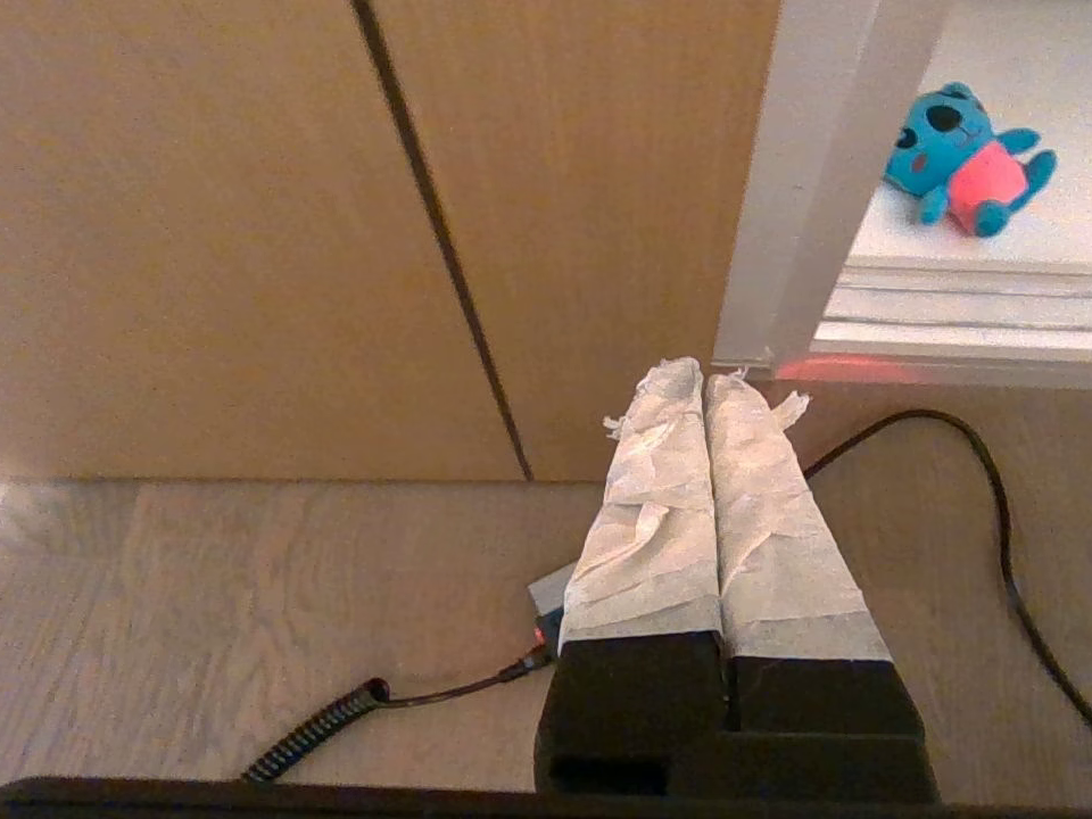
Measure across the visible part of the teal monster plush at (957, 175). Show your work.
Physical span ≈ 11.8 cm
Opposite edges: (925, 224), (991, 127)
Span in pixels = sqrt((991 - 925)^2 + (224 - 127)^2) = 117 px
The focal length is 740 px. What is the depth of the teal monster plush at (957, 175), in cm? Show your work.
Distance from the camera = focal length * physical span / span in pixels = 740 * 11.8 / 117 = 74.6 cm
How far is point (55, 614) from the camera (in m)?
0.705
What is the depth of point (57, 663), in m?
0.686
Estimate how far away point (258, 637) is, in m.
0.695
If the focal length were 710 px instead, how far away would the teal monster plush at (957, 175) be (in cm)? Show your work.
Distance from the camera = focal length * physical span / span in pixels = 710 * 11.8 / 117 = 71.6 cm
